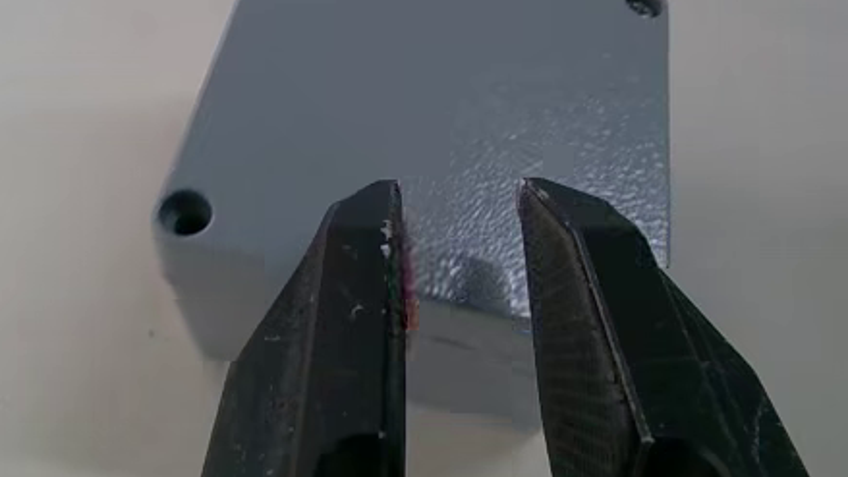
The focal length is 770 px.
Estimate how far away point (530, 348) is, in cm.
11.5
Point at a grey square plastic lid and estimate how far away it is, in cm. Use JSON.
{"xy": [451, 68], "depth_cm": 13.2}
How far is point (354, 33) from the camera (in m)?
0.13
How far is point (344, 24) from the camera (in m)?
0.13
